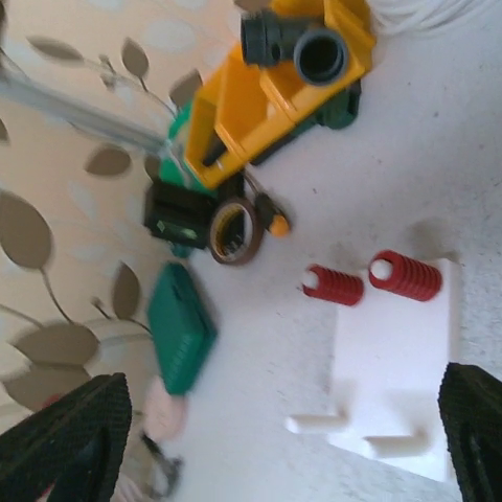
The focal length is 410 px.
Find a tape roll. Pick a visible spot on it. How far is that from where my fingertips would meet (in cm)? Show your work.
Where the fingertips would meet: pixel (276, 389), depth ≈ 9.6 cm
Tape roll: pixel (235, 208), depth ≈ 60.0 cm
Forward = object depth − fingertip depth = 60.0 − 9.6 = 50.4 cm
Right of the fingertips ≈ -5.6 cm
Down from the fingertips ≈ -9.3 cm
Total distance = √(forward² + right² + down²) = √(50.4² + (-5.6)² + (-9.3)²) = 51.6 cm
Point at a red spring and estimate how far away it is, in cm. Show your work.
Position in the image: (414, 279)
Opposite edges: (400, 294), (411, 259)
Span in pixels = √((411 − 400)² + (294 − 259)²) = 37 px
Actual span ≈ 2.7 cm
Depth = focal length × actual span ÷ span in pixels = 410 × 2.7 ÷ 37 = 29.9 cm
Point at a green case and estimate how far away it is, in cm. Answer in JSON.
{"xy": [182, 326], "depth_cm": 60.7}
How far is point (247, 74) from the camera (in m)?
0.632
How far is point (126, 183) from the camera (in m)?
0.827
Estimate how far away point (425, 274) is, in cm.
30.2
